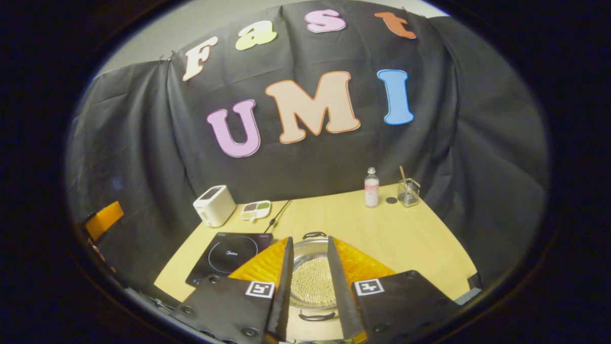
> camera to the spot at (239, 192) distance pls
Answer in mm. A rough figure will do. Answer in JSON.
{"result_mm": 883}
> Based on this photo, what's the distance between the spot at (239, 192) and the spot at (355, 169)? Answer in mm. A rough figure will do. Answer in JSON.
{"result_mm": 659}
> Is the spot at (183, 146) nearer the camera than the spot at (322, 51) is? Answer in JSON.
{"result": false}
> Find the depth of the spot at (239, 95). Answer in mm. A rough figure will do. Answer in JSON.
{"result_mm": 697}
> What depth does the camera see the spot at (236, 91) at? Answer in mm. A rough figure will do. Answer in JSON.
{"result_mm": 689}
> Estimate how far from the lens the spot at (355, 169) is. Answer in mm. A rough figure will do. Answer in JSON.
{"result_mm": 782}
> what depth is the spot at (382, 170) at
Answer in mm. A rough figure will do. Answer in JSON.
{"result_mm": 770}
